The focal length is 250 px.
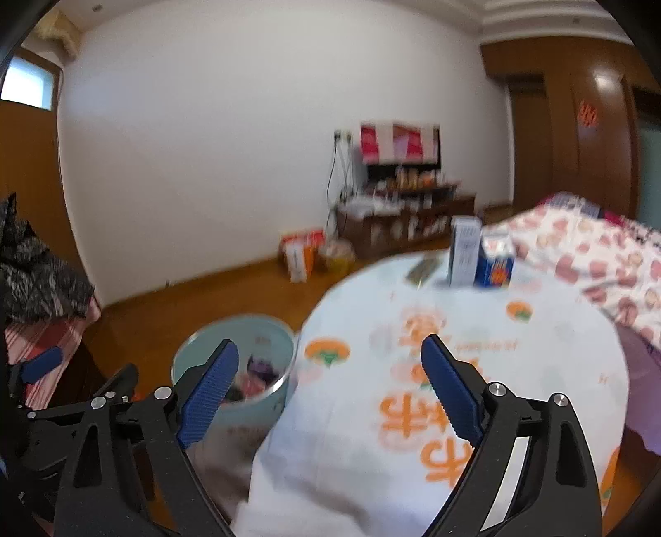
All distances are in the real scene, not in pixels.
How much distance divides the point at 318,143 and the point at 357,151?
38.8 centimetres

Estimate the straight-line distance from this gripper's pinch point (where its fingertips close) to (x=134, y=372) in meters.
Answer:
0.144

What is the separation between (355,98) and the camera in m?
1.980

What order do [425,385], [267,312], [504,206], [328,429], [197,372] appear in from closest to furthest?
1. [197,372]
2. [328,429]
3. [425,385]
4. [267,312]
5. [504,206]

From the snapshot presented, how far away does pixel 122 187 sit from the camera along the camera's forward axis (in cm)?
150.6

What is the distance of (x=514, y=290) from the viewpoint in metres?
0.427

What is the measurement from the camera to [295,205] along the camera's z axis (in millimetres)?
2167

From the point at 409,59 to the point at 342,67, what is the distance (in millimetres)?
901

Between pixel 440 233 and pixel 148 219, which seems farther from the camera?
pixel 440 233

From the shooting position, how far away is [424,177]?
2.139 metres

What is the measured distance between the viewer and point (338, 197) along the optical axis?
2.282 m

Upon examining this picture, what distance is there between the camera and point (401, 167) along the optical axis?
7.288 feet

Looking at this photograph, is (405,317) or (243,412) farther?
(405,317)

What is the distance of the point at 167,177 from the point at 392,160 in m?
1.969

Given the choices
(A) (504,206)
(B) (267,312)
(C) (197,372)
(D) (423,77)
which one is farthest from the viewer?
(A) (504,206)

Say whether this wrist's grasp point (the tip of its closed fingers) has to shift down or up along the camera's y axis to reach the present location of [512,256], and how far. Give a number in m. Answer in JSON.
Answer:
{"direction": "up", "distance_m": 0.067}

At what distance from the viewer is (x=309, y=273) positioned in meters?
1.972

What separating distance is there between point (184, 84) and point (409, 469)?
2.423 m

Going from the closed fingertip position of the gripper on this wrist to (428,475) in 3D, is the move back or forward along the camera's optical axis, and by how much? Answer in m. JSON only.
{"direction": "forward", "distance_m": 0.039}

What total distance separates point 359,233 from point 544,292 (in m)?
1.686

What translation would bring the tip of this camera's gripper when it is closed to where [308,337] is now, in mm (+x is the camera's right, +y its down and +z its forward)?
(-30, 68, 262)

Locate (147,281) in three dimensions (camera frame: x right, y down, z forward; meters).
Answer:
(-1.596, 0.093, 1.866)

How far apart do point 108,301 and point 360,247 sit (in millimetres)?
2403

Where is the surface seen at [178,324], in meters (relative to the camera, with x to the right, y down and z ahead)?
(-1.031, 0.374, 1.534)

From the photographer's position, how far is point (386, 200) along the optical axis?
2.017 m

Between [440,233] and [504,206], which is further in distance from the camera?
[504,206]

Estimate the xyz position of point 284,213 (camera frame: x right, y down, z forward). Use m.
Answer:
(-0.365, -0.496, 2.157)
